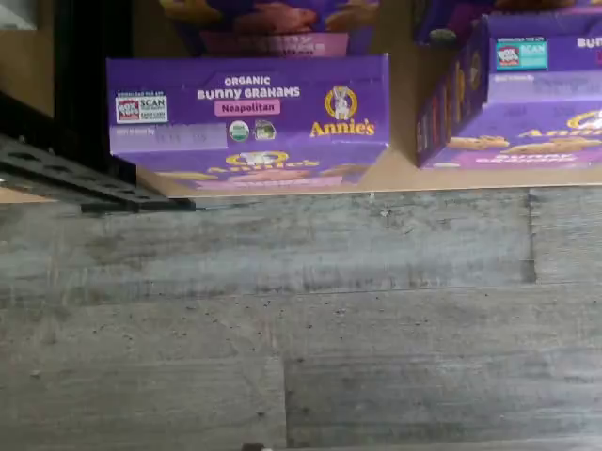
Prompt: Give the pixel coordinates of a purple box. If something is missing from the image, reply 'not visible'.
Response: (247, 101)

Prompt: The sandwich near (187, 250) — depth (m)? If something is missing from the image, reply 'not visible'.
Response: not visible

Prompt: Let me know the depth of the spot at (437, 63). In m, please.
Response: about 0.479 m

Prompt: If you measured straight from the spot at (278, 319) to the spot at (210, 385) with a ruler, what would you get (m)?
Response: about 0.089 m

